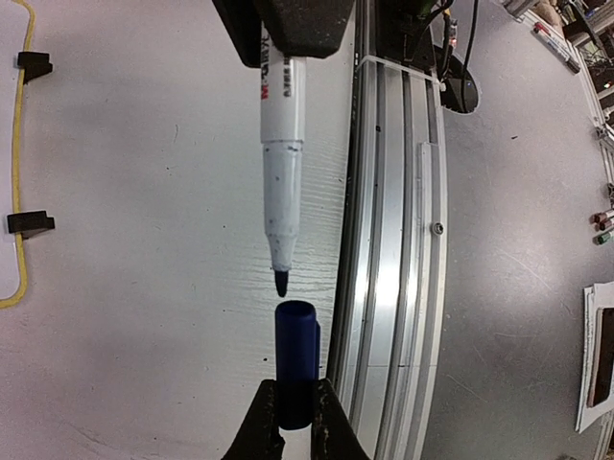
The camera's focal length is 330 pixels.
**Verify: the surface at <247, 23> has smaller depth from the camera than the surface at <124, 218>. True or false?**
True

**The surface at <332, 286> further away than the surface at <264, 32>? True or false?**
True

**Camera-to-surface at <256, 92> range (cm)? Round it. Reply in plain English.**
The camera depth at the surface at <256, 92> is 27 cm.

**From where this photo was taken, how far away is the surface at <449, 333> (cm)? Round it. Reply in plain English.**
From the lens, the surface at <449, 333> is about 26 cm away.

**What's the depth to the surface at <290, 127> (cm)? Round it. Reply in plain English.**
The surface at <290, 127> sits 7 cm from the camera.

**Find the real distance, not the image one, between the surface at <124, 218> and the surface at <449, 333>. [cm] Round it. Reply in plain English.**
The 3D distance between the surface at <124, 218> and the surface at <449, 333> comes to 29 cm.

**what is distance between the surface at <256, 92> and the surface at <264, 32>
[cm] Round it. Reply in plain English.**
The distance of the surface at <256, 92> from the surface at <264, 32> is about 23 cm.

